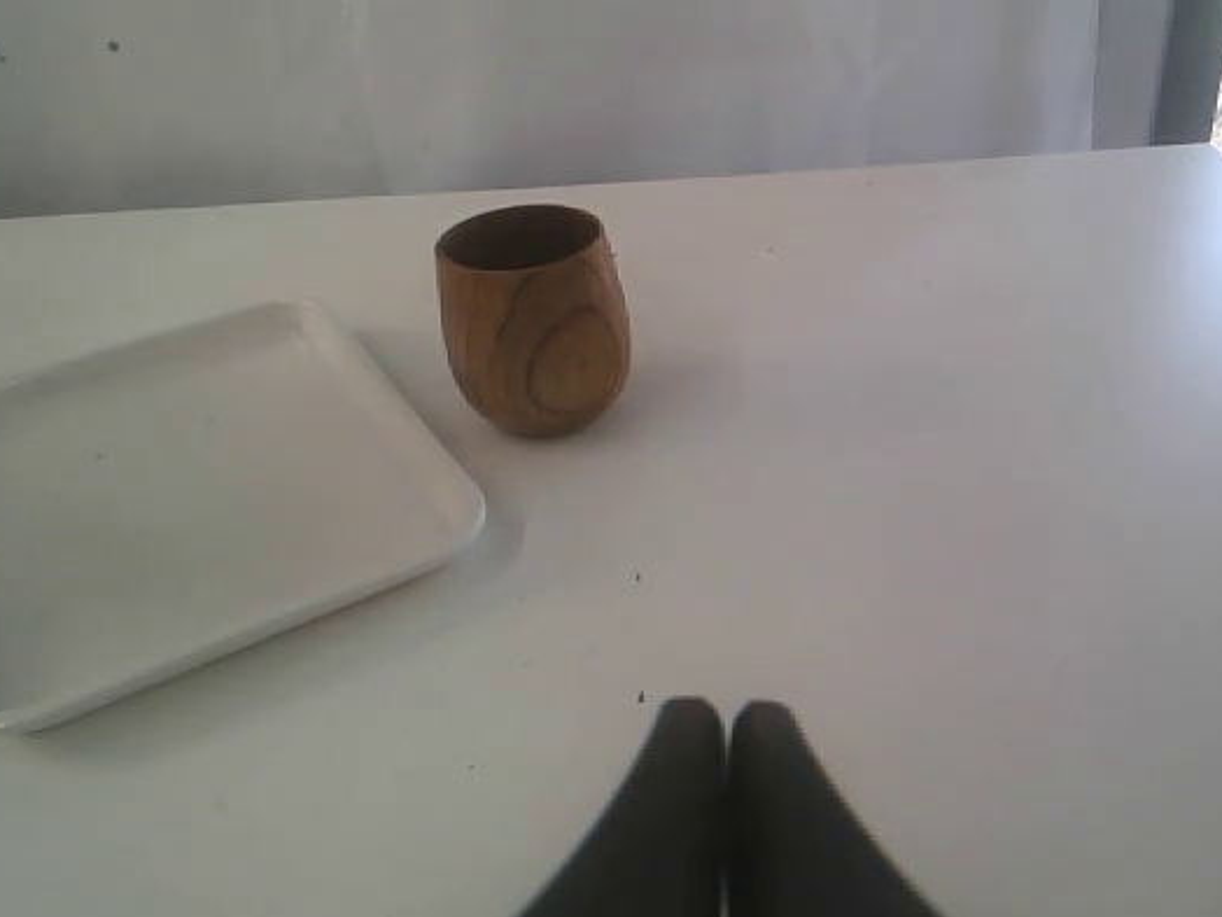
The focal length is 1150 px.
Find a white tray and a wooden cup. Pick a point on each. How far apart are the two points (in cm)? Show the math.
White tray: pixel (199, 488), depth ~ 48.1 cm
Wooden cup: pixel (532, 316), depth ~ 46.7 cm
Difference in the image plane ~ 15.7 cm
Depth difference = 48.1 - 46.7 = 1.4 cm
Total distance = sqrt(difference in the image plane**2 + depth difference**2) = sqrt(15.7**2 + 1.4**2) = 15.8 cm
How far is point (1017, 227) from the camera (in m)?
0.650
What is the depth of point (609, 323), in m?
0.489
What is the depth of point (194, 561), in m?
0.439
